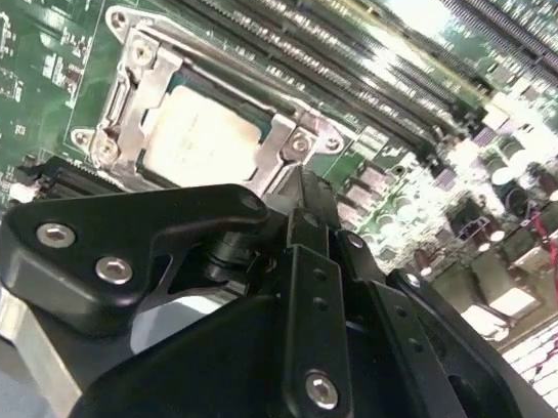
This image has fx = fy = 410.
> I'm trying to tell which is farther from the camera, point <47, 317> or point <304, 63>. Format: JSON
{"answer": "point <304, 63>"}
> I'm trying to tell which is farther from the camera, point <497, 282> or point <7, 417>. Format: JSON
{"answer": "point <497, 282>"}
> I'm trying to tell which is farther from the camera, point <17, 299> or point <4, 88>. Format: JSON
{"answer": "point <4, 88>"}
> I'm trying to tell which is farther from the camera, the cpu near <204, 134> or point <371, 258>. Format: JSON
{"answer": "cpu near <204, 134>"}
